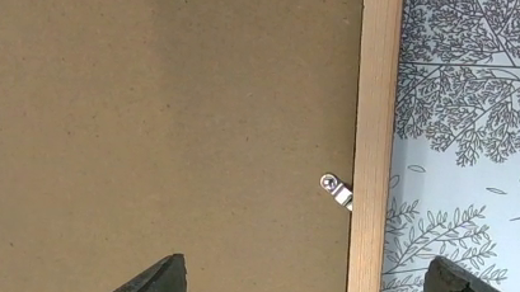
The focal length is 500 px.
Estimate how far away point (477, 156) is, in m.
0.221
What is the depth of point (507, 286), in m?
0.239
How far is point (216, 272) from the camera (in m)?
0.268
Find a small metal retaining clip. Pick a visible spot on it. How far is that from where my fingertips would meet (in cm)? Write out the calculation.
Where the fingertips would meet: pixel (303, 269), depth ≈ 14.9 cm
Small metal retaining clip: pixel (338, 191), depth ≈ 23.9 cm
Forward = object depth - fingertip depth = 23.9 - 14.9 = 9.0 cm
Right of the fingertips ≈ 1.6 cm
Down from the fingertips ≈ -2.7 cm
Straight-line distance = sqrt(forward^2 + right^2 + down^2) = sqrt(9.0^2 + 1.6^2 + (-2.7)^2) = 9.5 cm
